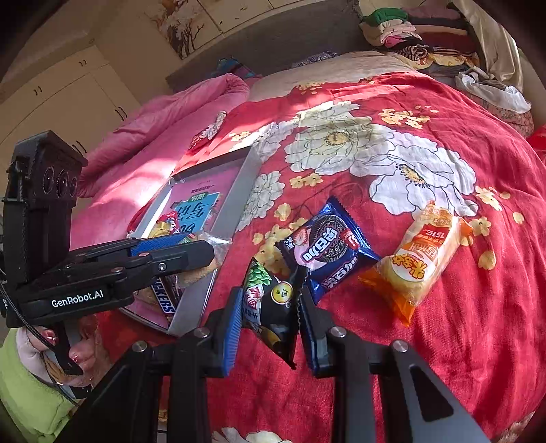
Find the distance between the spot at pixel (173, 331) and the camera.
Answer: The spot at pixel (173, 331) sits about 6.7 inches away.
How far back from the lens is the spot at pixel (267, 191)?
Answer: Somewhere near 10.8 inches.
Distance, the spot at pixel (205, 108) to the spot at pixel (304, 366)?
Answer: Roughly 35.8 inches in a straight line.
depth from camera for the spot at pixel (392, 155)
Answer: Somewhere near 7.5 inches.
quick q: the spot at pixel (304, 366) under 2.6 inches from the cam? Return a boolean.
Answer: false
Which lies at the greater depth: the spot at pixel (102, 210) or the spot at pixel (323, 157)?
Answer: The farther one is the spot at pixel (102, 210).
